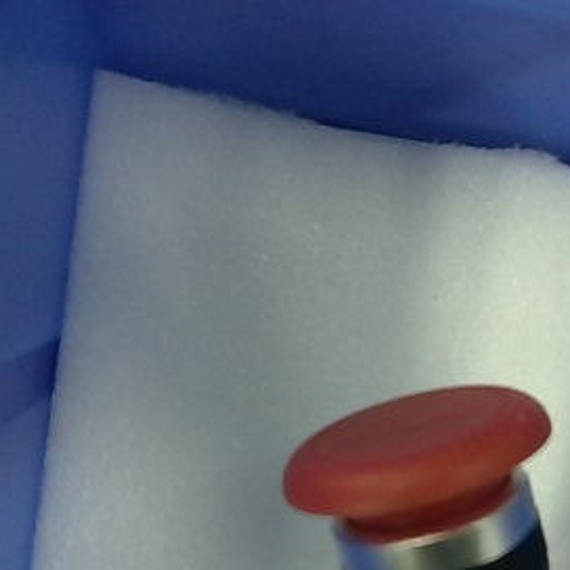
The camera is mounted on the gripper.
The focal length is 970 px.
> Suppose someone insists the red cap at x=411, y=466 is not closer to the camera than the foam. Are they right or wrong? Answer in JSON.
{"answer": "wrong"}
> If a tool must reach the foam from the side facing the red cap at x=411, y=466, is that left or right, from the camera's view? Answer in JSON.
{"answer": "right"}
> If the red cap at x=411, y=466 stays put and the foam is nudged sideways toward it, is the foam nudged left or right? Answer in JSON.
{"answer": "right"}
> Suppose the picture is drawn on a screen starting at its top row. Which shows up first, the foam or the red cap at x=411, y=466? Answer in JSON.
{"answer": "the foam"}
